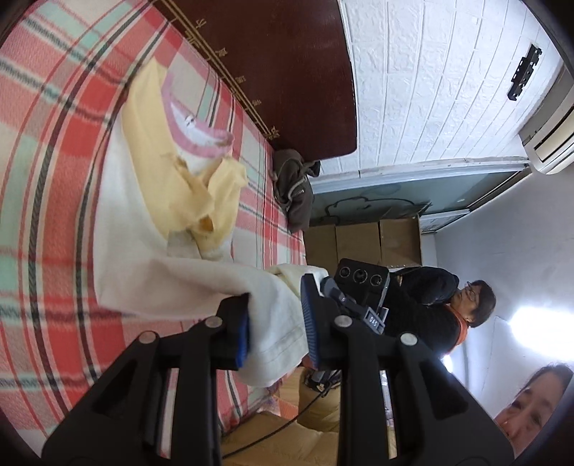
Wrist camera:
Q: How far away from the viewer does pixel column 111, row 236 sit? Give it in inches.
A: Approximately 5.2 inches
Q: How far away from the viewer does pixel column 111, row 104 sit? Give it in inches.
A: Approximately 5.3 inches
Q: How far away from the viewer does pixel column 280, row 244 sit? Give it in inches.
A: Approximately 21.9 inches
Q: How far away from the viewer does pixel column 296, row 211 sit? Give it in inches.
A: Approximately 22.6 inches
